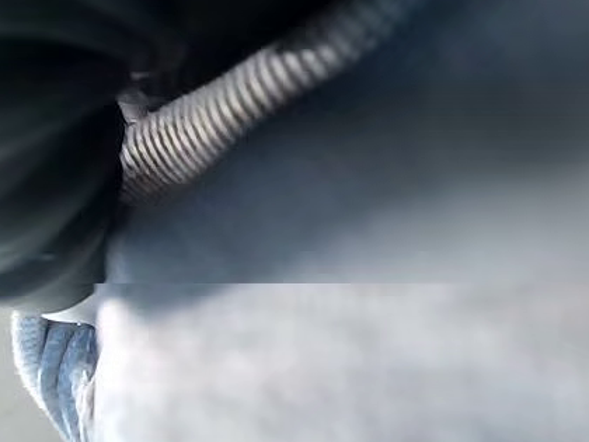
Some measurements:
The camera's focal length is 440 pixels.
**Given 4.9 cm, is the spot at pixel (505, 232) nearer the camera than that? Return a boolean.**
False

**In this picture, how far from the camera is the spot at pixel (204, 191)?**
8.3 cm

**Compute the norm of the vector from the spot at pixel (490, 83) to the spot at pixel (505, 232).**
2.2 cm

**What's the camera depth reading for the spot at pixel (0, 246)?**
6.4 cm

